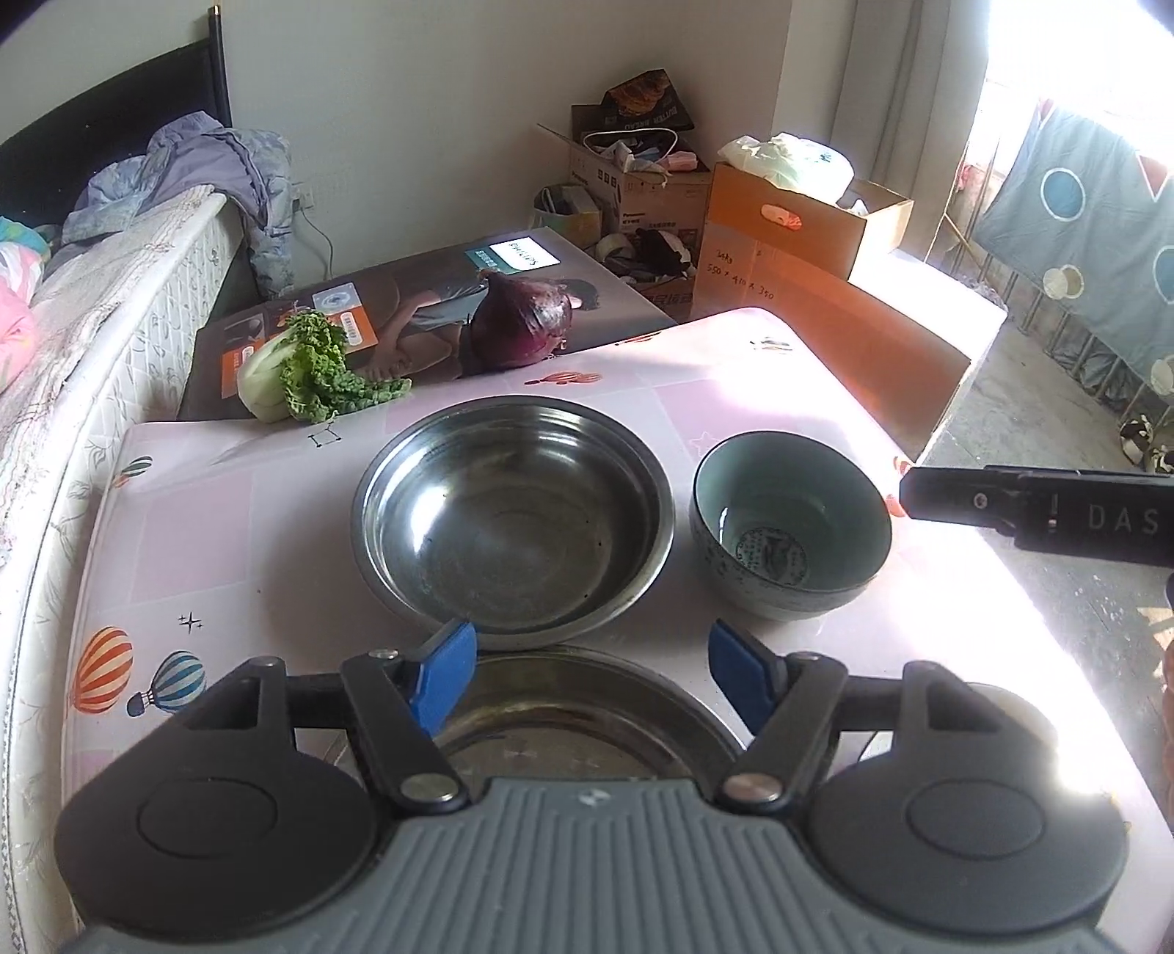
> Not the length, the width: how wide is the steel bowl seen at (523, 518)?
0.164 metres.
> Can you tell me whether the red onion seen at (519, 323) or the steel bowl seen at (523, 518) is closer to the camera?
The steel bowl.
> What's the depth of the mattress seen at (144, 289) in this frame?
0.544 metres.
